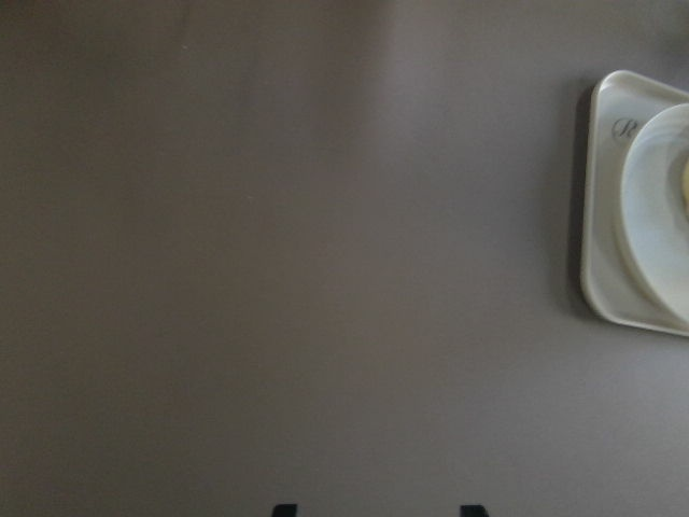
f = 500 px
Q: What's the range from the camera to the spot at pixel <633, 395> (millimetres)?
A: 415mm or so.
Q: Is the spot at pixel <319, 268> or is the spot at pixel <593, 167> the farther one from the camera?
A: That would be the spot at pixel <593, 167>.
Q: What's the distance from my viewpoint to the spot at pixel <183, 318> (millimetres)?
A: Its depth is about 286mm.
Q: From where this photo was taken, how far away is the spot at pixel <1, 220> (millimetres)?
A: 255mm from the camera.
